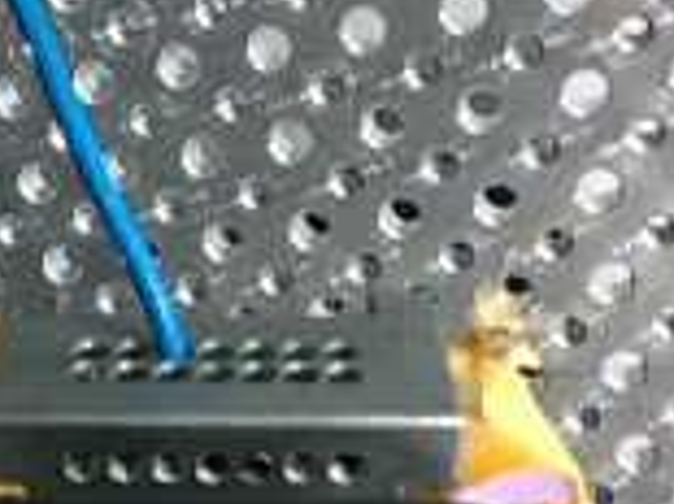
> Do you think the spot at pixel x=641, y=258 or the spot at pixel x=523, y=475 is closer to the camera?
spot at pixel x=523, y=475
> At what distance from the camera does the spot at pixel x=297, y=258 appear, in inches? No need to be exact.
11
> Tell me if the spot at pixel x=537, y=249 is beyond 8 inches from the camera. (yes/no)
Yes
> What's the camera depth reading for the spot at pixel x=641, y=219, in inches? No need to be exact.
11
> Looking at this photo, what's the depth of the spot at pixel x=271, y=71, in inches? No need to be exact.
11
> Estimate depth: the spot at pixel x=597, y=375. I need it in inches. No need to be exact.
11
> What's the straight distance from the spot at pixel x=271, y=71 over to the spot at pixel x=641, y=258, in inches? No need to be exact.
3
